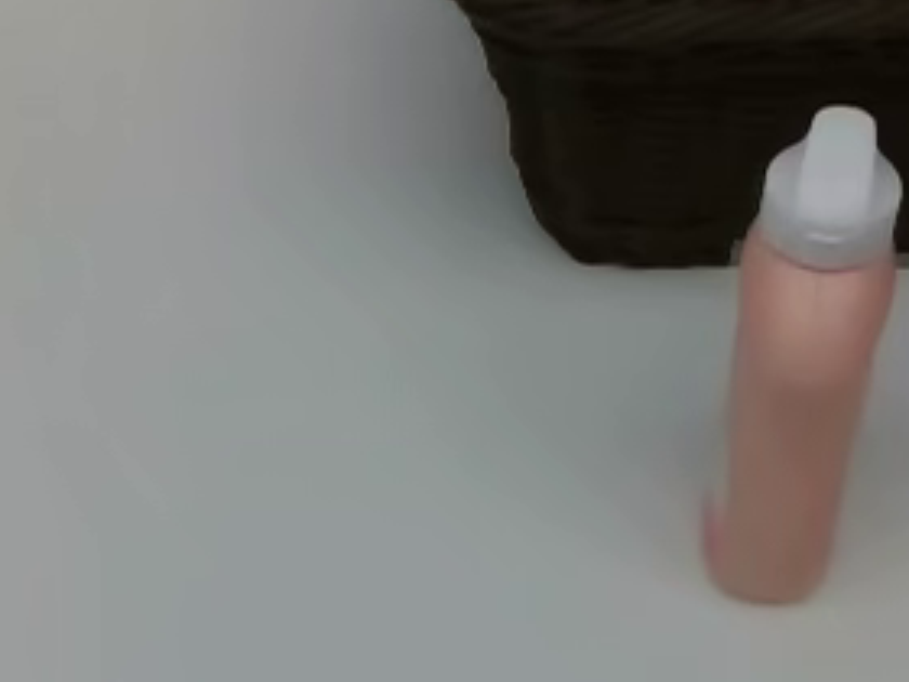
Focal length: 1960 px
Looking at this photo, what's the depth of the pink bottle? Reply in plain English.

Somewhere near 406 mm.

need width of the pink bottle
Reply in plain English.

Just about 28 mm.

